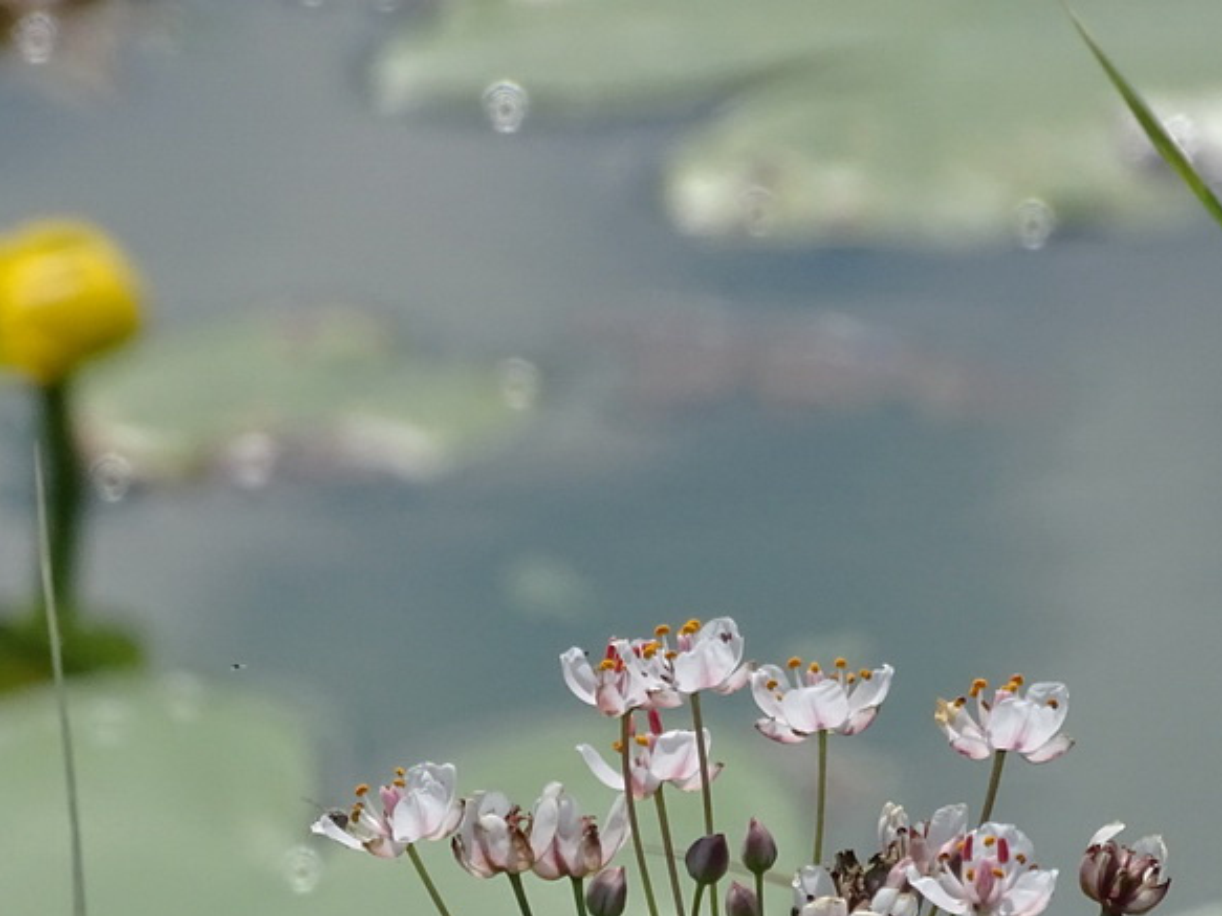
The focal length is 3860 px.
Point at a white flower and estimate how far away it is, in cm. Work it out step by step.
Pixel: (399, 812)
Edges: (315, 831), (453, 793)
Size in pixels = √((453 − 315)² + (831 − 793)²) = 143 px
Real size ≈ 2.1 cm
Distance from the camera = focal length × real size ÷ size in pixels = 3860 × 2.1 ÷ 143 = 56.7 cm
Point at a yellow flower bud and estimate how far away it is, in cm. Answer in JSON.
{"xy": [45, 298], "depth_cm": 108.1}
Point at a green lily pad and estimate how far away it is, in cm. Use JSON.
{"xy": [168, 910], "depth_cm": 93.1}
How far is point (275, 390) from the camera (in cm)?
112.9
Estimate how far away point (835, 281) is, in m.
1.180
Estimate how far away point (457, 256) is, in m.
1.212
